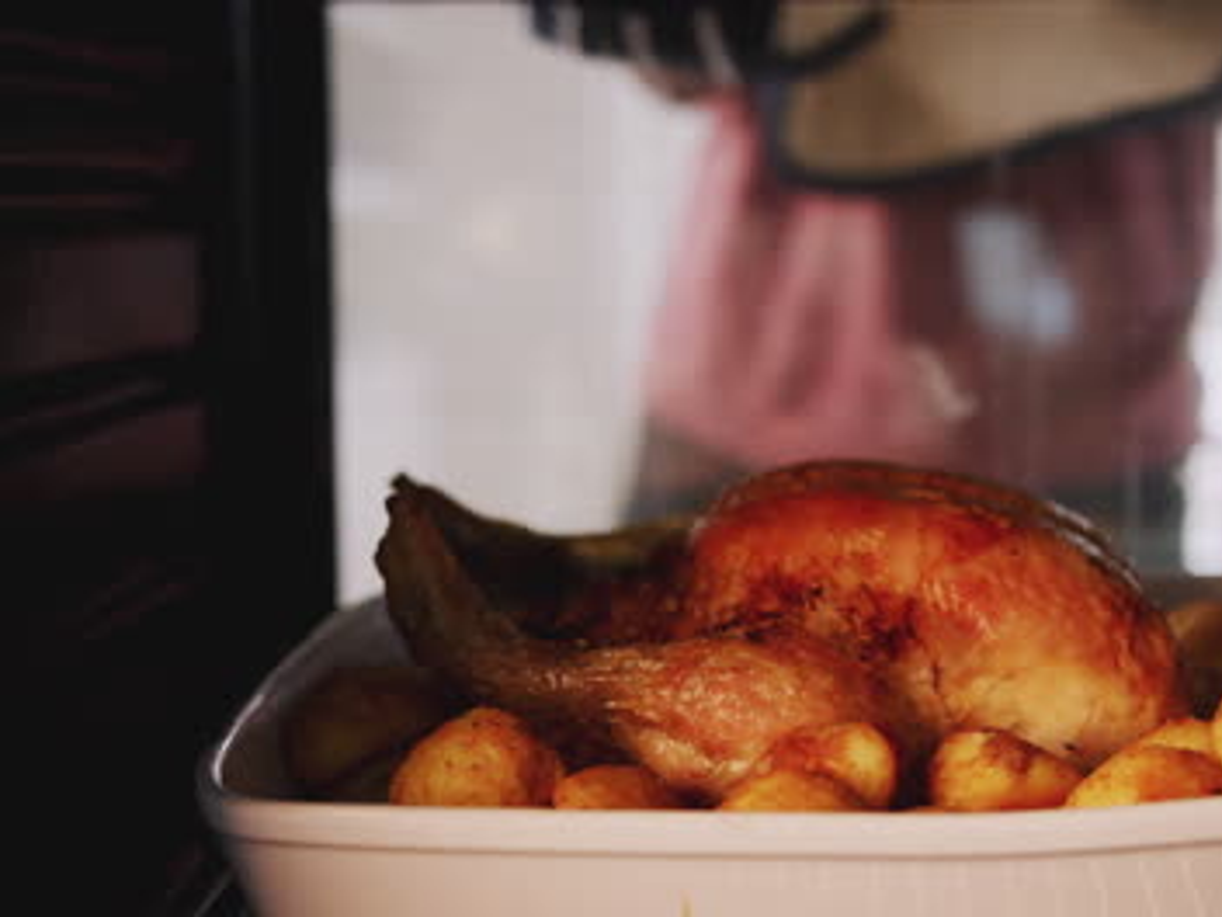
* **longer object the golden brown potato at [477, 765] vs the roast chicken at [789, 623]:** roast chicken
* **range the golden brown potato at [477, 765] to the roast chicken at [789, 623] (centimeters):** 13
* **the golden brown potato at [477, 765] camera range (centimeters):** 74
